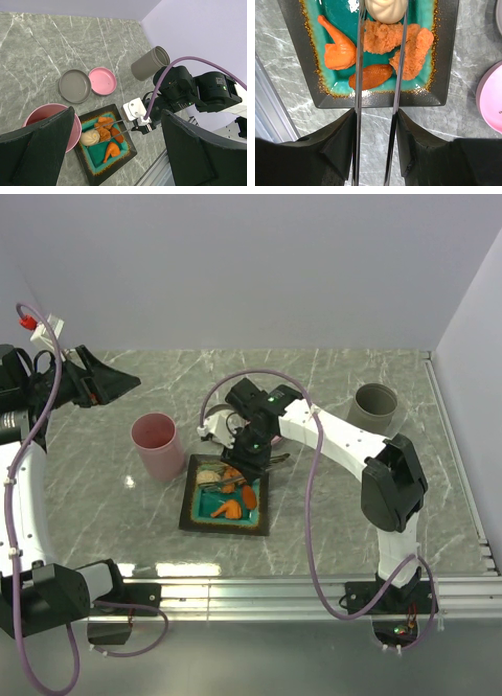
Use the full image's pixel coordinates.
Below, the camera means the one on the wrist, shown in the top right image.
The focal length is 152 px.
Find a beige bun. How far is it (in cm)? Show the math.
Location: (386, 9)
Endpoints: (367, 11), (405, 11)
Span in the image = 405 - 367 = 38 px
Actual span ≈ 4.0 cm
Distance = focal length × actual span / span in the image = 152 × 4.0 / 38 = 16.0 cm
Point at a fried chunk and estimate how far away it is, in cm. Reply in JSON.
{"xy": [380, 37], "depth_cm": 16.8}
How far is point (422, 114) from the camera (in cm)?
26.1
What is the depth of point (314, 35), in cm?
20.5
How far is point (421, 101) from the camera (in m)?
0.23
